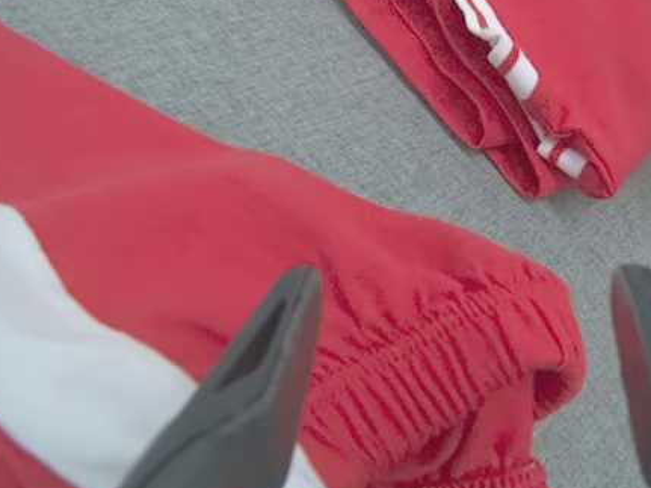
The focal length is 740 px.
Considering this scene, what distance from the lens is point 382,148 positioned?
24.8 centimetres

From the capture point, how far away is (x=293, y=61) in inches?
10.34

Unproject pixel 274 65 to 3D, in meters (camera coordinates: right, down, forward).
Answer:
(-0.018, -0.062, 0.259)

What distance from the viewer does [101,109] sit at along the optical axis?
215 millimetres

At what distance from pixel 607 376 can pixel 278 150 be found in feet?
0.406

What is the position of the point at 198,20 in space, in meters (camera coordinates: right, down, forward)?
(-0.044, -0.078, 0.263)

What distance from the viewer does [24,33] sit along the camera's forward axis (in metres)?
0.237

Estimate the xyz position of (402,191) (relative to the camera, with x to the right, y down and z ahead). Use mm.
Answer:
(25, -17, 239)

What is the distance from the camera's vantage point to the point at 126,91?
0.232m

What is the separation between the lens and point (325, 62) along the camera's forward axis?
268mm

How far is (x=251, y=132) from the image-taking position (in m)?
0.236

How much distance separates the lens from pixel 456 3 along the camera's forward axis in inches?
9.84

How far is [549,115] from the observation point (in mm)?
234
